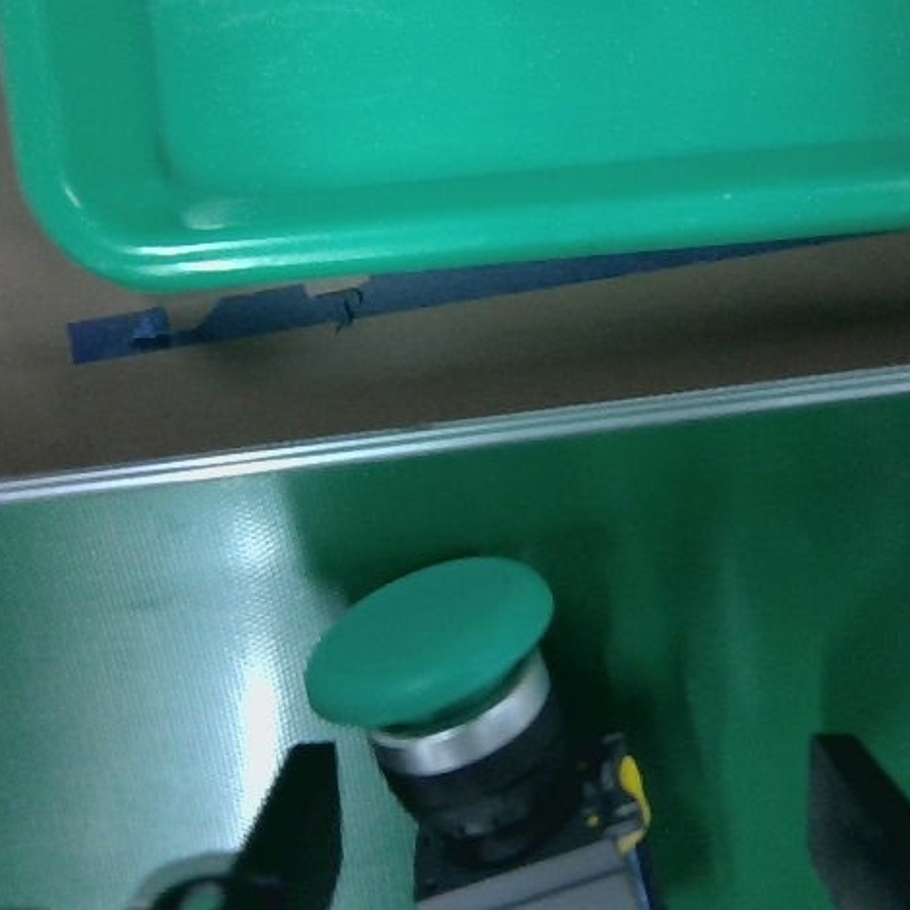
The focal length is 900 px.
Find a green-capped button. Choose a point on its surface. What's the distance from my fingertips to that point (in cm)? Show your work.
Where the fingertips would meet: at (568, 769), depth ≈ 16.0 cm
Green-capped button: at (424, 648), depth ≈ 13.5 cm
Ahead = object depth − fingertip depth = 13.5 − 16.0 = -2.5 cm
Right of the fingertips ≈ -2.4 cm
Down from the fingertips ≈ -2.7 cm
Total distance = √(ahead² + right² + down²) = √((-2.5)² + (-2.4)² + (-2.7)²) = 4.4 cm
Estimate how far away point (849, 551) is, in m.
0.151
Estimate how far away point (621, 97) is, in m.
0.203
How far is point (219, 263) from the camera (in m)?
0.189
